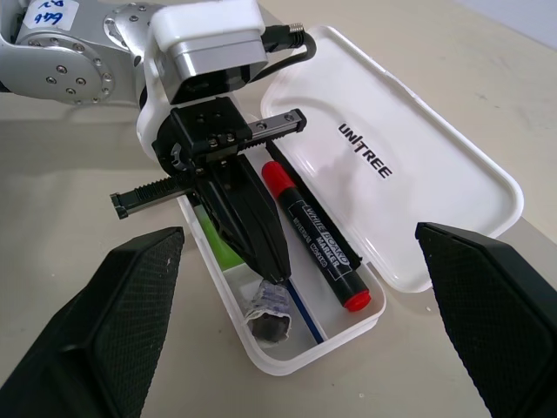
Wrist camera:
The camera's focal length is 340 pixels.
Quick one: depth of the thin blue stick in centimetres? Round it. Number only.
20
how far away is the open pencil case from the red marker
Measure in centimetres. Round it. Number only.
7
how far away is the red marker from the camera in this shot
Measure in centimetres. Round it. Number only.
22
Does the red marker have a width larger than 3 centimeters?
no
